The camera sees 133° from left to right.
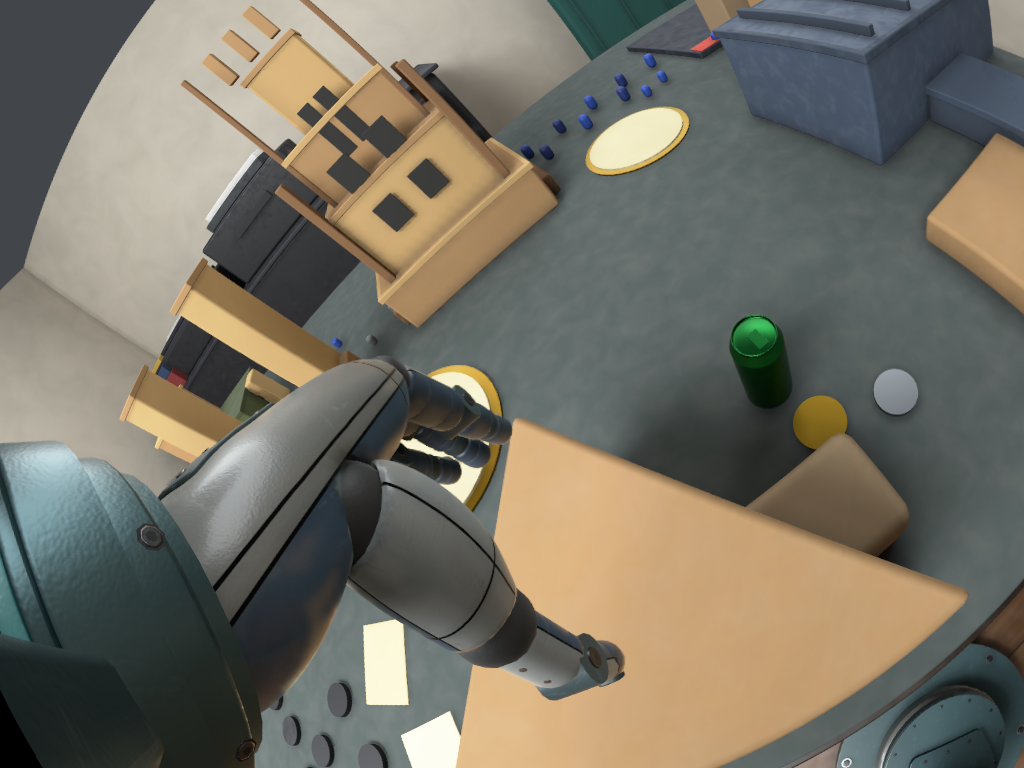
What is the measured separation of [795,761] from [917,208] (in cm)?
77.0

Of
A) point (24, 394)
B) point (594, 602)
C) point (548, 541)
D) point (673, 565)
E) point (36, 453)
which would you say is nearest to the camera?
point (36, 453)

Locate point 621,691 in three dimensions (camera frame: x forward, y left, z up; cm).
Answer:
(25.1, -7.7, -21.6)

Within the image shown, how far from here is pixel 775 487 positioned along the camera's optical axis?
14.98 inches

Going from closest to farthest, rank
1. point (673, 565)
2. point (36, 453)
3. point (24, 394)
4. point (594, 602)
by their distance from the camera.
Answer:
1. point (36, 453)
2. point (673, 565)
3. point (594, 602)
4. point (24, 394)

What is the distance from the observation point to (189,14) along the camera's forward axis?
65.47 inches

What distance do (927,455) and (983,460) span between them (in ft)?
0.253

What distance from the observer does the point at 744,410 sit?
1.679 ft

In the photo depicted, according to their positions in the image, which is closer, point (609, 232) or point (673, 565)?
point (673, 565)

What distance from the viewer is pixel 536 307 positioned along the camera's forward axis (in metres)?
0.866

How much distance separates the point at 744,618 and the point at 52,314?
4.676 metres

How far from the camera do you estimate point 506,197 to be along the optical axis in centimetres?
95.1

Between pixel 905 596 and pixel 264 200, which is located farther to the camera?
pixel 264 200

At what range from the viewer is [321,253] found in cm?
227.1

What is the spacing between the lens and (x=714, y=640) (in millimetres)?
234

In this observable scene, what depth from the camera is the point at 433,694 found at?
571mm

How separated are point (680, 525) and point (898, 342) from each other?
0.412 metres

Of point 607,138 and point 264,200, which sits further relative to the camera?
point 264,200

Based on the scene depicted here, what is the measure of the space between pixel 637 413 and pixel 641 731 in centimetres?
44.2

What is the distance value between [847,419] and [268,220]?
8.789 feet

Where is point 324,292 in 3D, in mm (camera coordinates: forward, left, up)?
(2432, 1119, 546)

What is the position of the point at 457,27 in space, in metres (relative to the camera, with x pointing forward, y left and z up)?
(2.410, 0.389, 2.542)

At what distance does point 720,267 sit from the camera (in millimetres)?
634
